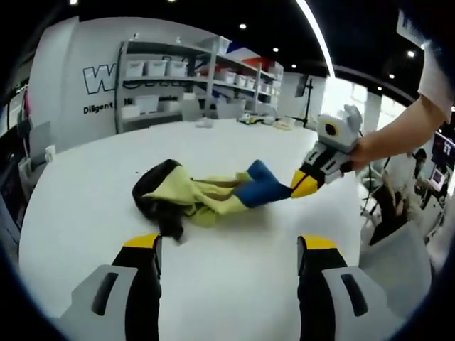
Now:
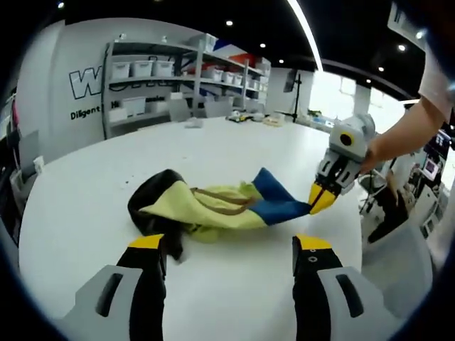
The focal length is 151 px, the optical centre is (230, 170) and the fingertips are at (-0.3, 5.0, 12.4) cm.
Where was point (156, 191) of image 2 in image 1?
[158, 178]
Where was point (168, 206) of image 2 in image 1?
[169, 190]
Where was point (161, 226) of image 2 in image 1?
[162, 210]
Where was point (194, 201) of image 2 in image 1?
[192, 185]
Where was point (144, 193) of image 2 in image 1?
[148, 180]
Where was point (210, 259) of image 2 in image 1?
[208, 242]
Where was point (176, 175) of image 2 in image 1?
[176, 162]
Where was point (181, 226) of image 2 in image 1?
[181, 210]
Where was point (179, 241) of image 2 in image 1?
[180, 223]
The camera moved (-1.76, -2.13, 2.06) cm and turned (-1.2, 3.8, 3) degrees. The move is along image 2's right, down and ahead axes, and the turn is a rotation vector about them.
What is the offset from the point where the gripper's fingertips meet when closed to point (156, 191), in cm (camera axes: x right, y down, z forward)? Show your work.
In image 1: (158, 178)
Lens distortion: too large to triangulate
Depth by eye ≈ 25.3 cm
Right of the camera ≈ -13.7 cm
Down from the camera ≈ 3.9 cm
Offset = (right, down, depth) − fingertips = (-13.7, 3.9, 25.3) − (-0.3, 5.0, 12.4) = (-13.4, -1.1, 12.9) cm
Between the fingers? no
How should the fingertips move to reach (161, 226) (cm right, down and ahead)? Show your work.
In image 1: (162, 210)
Lens distortion: too large to triangulate
Depth by eye ≈ 21.4 cm
Right of the camera ≈ -11.2 cm
Down from the camera ≈ 9.2 cm
Offset = (right, down, depth) − fingertips = (-11.2, 9.2, 21.4) − (-0.3, 5.0, 12.4) = (-10.9, 4.2, 9.0) cm
Between the fingers? no
